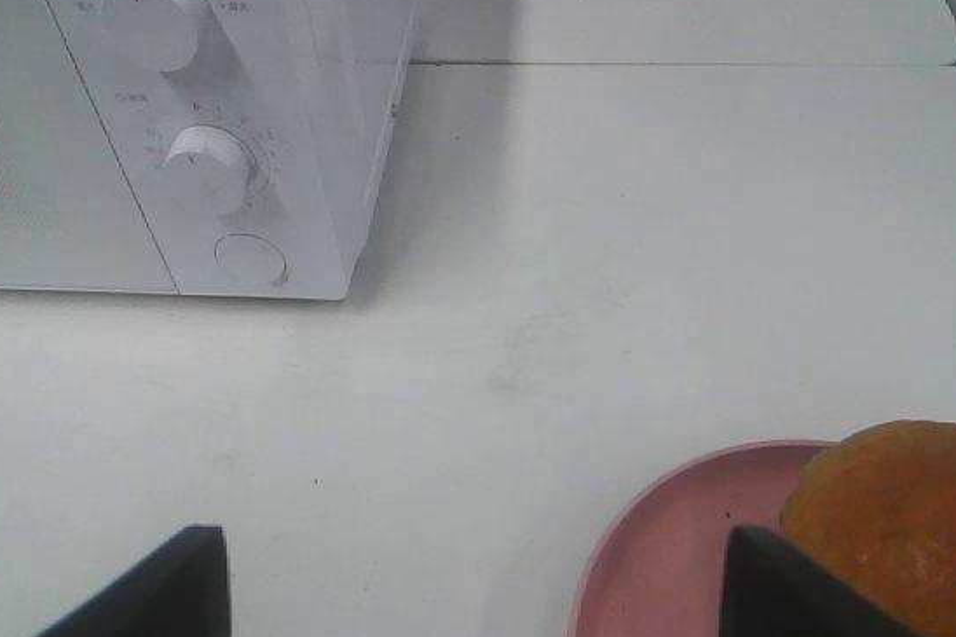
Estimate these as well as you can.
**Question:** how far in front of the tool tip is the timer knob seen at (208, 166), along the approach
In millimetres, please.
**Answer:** 280 millimetres

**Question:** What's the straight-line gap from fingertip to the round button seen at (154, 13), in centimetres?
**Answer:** 28.0 centimetres

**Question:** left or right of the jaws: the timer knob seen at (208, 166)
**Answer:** left

